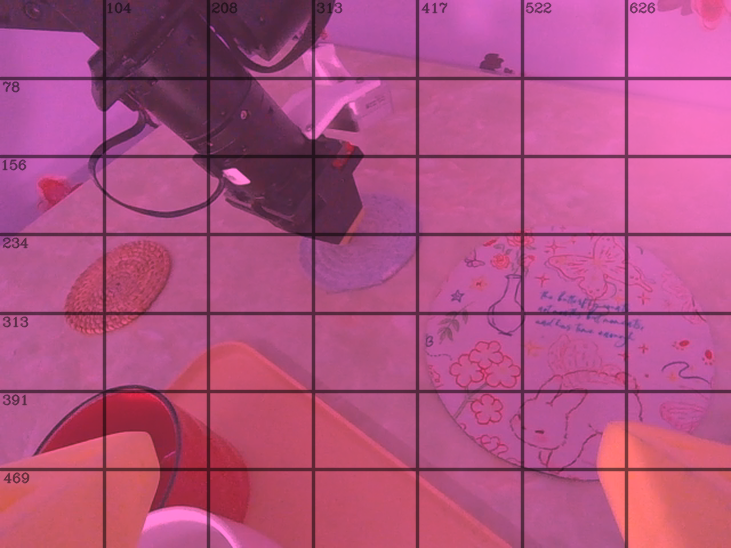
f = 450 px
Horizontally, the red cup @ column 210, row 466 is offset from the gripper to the left.
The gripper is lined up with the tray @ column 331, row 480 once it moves 2 centimeters to the left and 15 centimeters down.
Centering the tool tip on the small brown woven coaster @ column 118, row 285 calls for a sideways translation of 24 centimeters to the left.
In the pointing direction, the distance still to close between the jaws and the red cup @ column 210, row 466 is 10 centimeters.
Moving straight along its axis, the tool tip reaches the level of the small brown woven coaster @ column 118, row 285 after 31 centimeters.
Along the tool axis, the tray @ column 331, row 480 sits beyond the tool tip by 12 centimeters.
